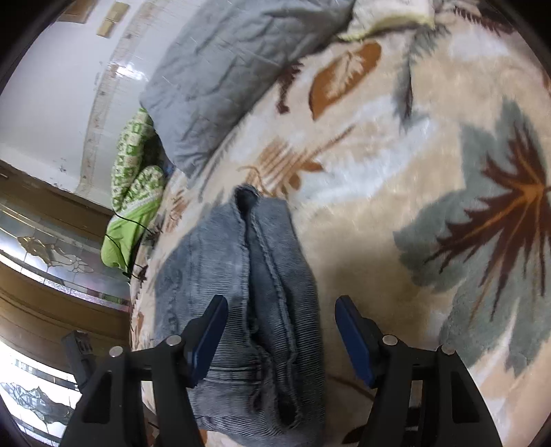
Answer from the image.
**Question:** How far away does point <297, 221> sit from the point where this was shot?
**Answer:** 6.3 inches

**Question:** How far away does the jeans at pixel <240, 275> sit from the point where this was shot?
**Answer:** 5.5 inches

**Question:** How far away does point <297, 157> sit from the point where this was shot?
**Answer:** 8.3 inches

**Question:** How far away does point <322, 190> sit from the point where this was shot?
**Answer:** 6.0 inches

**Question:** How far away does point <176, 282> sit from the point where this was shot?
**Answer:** 7.9 inches

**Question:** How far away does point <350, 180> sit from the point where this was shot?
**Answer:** 5.7 inches

